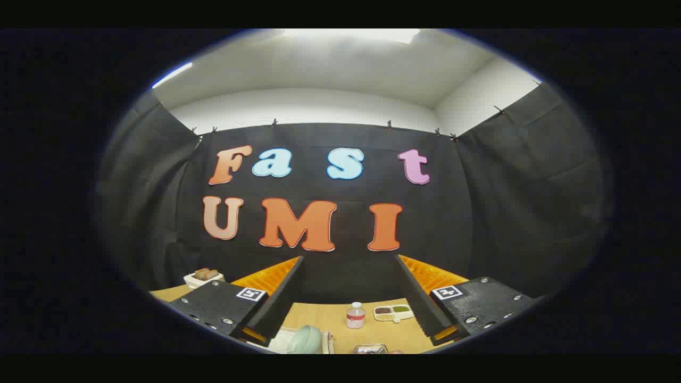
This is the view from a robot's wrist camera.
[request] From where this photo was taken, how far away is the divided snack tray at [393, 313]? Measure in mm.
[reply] 579 millimetres
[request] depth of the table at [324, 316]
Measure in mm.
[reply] 569 millimetres
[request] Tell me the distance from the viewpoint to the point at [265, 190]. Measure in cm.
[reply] 74.5 centimetres
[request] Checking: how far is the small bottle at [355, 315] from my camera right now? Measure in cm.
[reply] 47.0 centimetres
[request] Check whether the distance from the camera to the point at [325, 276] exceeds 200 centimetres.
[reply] No
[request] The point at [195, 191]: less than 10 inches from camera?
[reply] No
